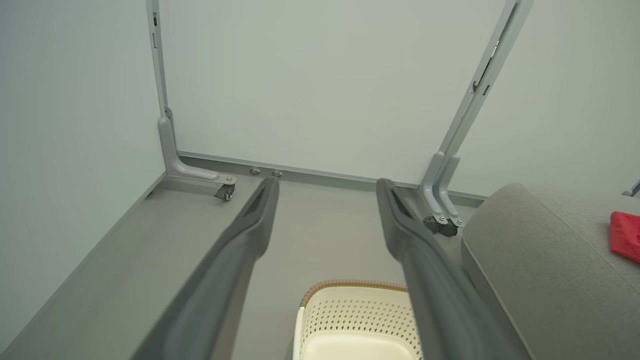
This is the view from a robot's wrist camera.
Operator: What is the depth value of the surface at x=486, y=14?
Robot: About 26.8 in.
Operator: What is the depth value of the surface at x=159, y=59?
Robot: About 26.2 in.
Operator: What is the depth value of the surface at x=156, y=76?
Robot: About 24.4 in.
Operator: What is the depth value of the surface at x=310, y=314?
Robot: About 18.3 in.
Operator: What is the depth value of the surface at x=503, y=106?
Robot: About 32.3 in.
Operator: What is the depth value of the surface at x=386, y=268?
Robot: About 27.5 in.
